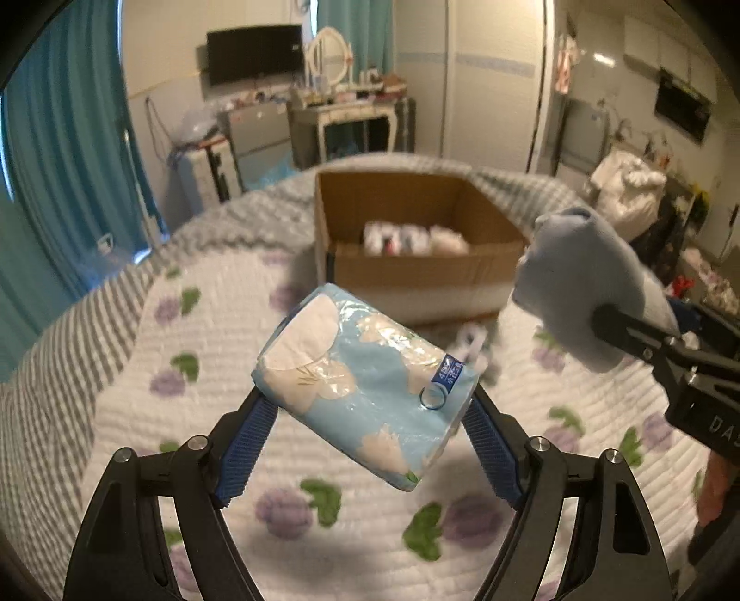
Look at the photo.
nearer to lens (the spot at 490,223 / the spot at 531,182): spot at 490,223
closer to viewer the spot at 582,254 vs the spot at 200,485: spot at 200,485
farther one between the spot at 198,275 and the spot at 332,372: spot at 198,275
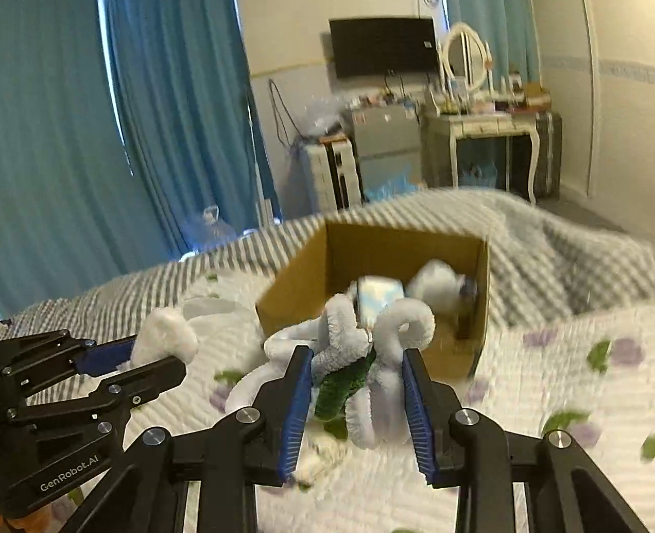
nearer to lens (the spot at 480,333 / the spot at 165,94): spot at 480,333
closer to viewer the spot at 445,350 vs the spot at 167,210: spot at 445,350
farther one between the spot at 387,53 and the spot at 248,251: spot at 387,53
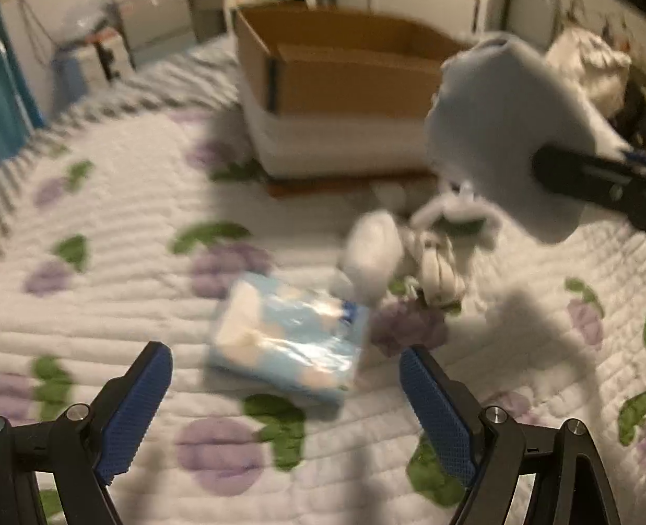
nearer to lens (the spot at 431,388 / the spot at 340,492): spot at 431,388
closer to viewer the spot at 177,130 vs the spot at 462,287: spot at 462,287
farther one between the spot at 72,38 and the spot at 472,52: spot at 72,38
